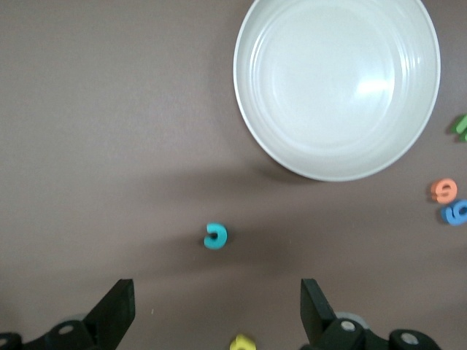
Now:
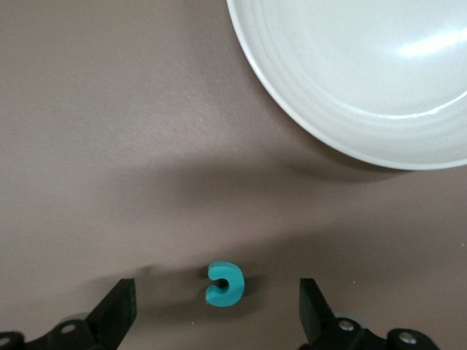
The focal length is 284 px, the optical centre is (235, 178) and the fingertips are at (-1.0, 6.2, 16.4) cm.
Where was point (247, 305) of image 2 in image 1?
[228, 249]
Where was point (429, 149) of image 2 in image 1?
[336, 170]
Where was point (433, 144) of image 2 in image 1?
[339, 167]
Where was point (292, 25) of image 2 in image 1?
[267, 92]
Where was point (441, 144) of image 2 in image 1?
[343, 167]
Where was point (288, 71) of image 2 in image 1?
[263, 118]
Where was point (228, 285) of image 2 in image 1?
[217, 237]
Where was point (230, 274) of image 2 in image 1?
[219, 230]
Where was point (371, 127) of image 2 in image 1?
[306, 155]
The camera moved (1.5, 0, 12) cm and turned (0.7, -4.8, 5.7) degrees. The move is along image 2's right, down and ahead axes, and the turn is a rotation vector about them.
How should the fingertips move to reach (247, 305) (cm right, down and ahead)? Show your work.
Same point in image 1: (228, 249)
Lens distortion: small
Corrected for the turn = (228, 249) rotated by (-0.7, 4.8, -5.7) degrees = (259, 252)
Disparity in y = 252 − 305 = -53 px
Pixels from centre = 252 − 178 = 74 px
Depth = (focal length × move down − pixels from centre × move ahead) / disparity = (284 × 0 − 74 × 12) / (-53) = (0 − 888) / (-53) = -888 / (-53) = 16.8 cm
Right of the camera = (x − centre x) × depth / focal length = (247 − 235) × 16.8 / 284 = 0.7 cm
Down from the camera = (y − centre y) × depth / focal length = (305 − 178) × 16.8 / 284 = 7.5 cm
From the fingertips = (right, down, depth) − fingertips = (0.7, 7.5, 16.8) − (-1.0, 6.2, 16.4) = (1.7, 1.3, 0.4) cm
If I closed now, would that point be between the fingertips? maybe
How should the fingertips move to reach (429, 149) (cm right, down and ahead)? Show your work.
Same point in image 1: (336, 170)
Lens distortion: small
Corrected for the turn = (336, 170) rotated by (-0.7, 4.8, -5.7) degrees = (362, 162)
Disparity in x = 362 − 429 = -67 px
Pixels from centre = 362 − 235 = 127 px
Depth = (focal length × move right − pixels from centre × move ahead) / disparity = (284 × 1.5 − 127 × 12) / (-67) = (426 − 1524) / (-67) = -1098 / (-67) = 16.4 cm
Right of the camera ≈ 11.4 cm
Down from the camera ≈ -1.7 cm
From the fingertips = (right, down, depth) − fingertips = (11.4, -1.7, 16.4) − (-1.0, 6.2, 16.4) = (12.4, -7.9, 0.0) cm
If I closed now, would that point be between the fingertips? no
